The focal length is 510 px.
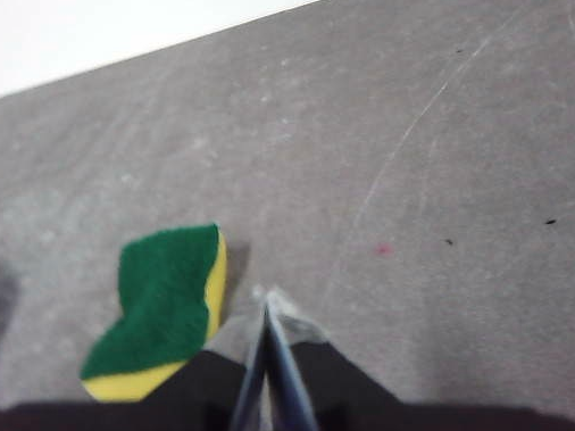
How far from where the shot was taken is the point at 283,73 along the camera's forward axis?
1.804ft

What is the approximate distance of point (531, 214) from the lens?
0.289m

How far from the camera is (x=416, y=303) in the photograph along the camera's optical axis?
0.873 ft

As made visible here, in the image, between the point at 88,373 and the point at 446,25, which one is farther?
the point at 446,25

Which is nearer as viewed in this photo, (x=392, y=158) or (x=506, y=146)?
(x=506, y=146)

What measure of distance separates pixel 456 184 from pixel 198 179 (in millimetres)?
209

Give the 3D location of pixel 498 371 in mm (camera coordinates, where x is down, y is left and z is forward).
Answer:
(67, -90, 226)

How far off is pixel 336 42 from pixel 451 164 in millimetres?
284

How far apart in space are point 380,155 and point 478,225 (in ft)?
0.344

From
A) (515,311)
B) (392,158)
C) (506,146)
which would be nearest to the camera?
(515,311)

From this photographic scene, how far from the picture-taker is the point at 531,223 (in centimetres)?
28.4

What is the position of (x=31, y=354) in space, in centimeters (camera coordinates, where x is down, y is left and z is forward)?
(8.8, 16.2, 32.1)

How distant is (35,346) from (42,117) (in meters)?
0.447

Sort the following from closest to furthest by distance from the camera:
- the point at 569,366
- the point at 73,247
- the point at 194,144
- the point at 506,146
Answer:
the point at 569,366, the point at 506,146, the point at 73,247, the point at 194,144

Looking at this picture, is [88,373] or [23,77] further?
[23,77]

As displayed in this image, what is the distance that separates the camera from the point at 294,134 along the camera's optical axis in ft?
1.437

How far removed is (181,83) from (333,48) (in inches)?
7.57

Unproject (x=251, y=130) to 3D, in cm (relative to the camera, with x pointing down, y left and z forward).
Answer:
(-7.9, 3.3, 47.0)

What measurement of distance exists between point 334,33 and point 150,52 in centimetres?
31.7

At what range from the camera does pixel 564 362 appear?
0.221 metres

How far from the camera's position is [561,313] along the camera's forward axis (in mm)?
239

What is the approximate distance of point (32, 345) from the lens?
0.327 metres

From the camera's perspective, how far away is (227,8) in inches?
28.76
